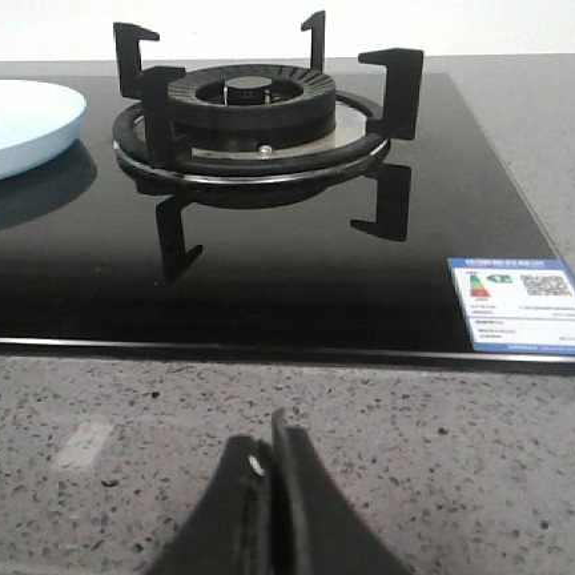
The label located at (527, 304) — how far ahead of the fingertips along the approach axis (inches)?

Still 5.1 inches.

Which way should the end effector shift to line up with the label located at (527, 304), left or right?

Pretty sure it's right.

